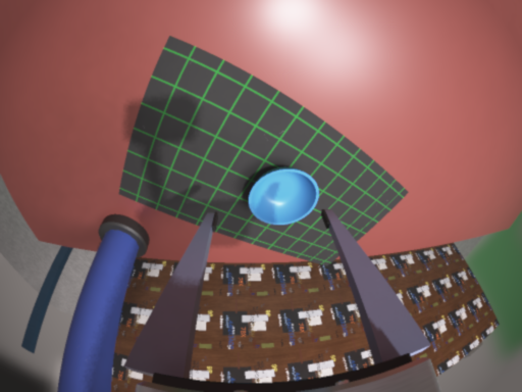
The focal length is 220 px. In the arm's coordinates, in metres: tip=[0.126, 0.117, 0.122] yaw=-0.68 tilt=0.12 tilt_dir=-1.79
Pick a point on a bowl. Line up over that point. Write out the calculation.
Bowl: at (283, 196)
Going straight down, the gripper lands at: (259, 151)
Gap right in the image: about 0.031 m
Gap up in the image: about -0.066 m
Image right, in the arm's axes = (cos(yaw), sin(yaw)) = (cos(-0.68), sin(-0.68)) = (0.778, -0.629)
Image up, in the arm's axes = (-sin(yaw), cos(yaw)) = (0.629, 0.778)
Move = gap right * image right + gap up * image up = 0.031 * (0.778, -0.629) + (-0.066) * (0.629, 0.778) = (-0.017, -0.071) m
New position = tip + move = (0.126, 0.117) + (-0.017, -0.071) = (0.109, 0.046) m
Distance to move = sqrt((-0.017)^2 + (-0.071)^2) = 0.073 m
Lined up to begin with (within 0.02 m)? 0.073 >= 0.02, so no
